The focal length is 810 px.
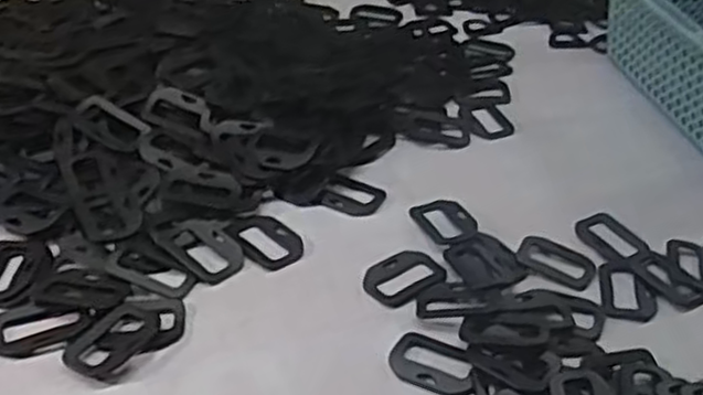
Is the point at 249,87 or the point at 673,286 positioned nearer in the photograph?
the point at 673,286

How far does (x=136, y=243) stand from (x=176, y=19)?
1.068 feet

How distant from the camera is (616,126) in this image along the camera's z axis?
78.3 centimetres

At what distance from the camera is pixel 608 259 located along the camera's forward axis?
0.630m

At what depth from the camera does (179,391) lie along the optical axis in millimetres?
522

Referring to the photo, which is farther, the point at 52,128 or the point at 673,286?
the point at 52,128

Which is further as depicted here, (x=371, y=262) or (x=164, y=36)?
(x=164, y=36)

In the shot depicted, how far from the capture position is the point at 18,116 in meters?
0.715

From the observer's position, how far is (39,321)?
568 millimetres

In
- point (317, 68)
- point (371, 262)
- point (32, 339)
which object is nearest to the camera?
point (32, 339)

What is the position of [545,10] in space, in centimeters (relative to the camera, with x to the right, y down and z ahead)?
(23.6, -22.6, 97.4)

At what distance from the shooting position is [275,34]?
85.8cm

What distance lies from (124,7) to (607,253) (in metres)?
0.569

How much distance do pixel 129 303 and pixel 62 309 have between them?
4.3 centimetres

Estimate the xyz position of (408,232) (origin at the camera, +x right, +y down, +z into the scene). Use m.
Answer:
(0.047, 0.028, 0.651)

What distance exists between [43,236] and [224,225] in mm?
129

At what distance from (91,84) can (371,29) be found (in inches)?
12.62

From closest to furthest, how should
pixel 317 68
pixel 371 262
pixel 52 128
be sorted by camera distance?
pixel 371 262
pixel 52 128
pixel 317 68

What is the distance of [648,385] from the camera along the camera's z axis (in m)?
0.510

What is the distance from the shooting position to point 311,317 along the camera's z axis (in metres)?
0.575

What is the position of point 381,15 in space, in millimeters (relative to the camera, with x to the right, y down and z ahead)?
(38, -212, 967)

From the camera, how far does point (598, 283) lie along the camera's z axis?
60.5 centimetres

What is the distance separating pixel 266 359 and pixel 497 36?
543 mm
